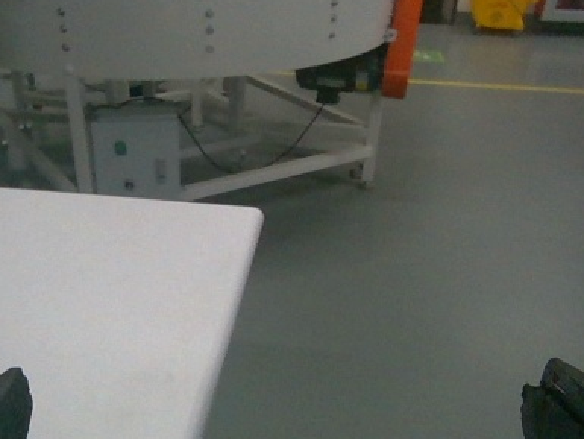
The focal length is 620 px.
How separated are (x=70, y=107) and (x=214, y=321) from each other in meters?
1.32

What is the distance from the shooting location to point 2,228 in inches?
25.00

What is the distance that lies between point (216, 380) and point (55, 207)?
330 mm

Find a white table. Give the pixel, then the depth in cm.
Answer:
(6, 300), 52.6 cm

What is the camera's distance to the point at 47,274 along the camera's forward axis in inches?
22.17

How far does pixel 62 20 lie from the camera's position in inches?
60.89

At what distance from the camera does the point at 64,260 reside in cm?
58.6

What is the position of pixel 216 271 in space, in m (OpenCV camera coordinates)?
(-0.073, 0.050, 0.583)

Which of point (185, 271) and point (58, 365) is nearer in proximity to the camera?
point (58, 365)

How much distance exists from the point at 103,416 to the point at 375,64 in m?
1.90

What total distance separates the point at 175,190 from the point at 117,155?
0.689ft

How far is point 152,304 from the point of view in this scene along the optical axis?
530 mm

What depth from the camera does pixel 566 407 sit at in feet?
0.31

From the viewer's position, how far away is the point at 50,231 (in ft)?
2.07

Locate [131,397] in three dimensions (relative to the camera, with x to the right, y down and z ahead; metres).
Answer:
(-0.116, 0.129, 0.431)

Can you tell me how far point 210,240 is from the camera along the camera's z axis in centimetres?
63.1
